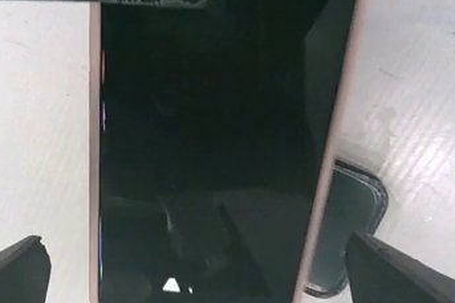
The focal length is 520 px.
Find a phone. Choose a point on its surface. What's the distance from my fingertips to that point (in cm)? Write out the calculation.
Where the fingertips would meet: pixel (197, 245), depth ≈ 14.9 cm
Phone: pixel (214, 111), depth ≈ 15.8 cm
Ahead = object depth - fingertip depth = 15.8 - 14.9 = 0.9 cm
Right of the fingertips ≈ 0.5 cm
Down from the fingertips ≈ -4.0 cm
Straight-line distance = √(ahead² + right² + down²) = √(0.9² + 0.5² + (-4.0)²) = 4.1 cm
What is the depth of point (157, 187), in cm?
16.6
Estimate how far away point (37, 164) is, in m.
0.321
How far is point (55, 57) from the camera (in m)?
0.302
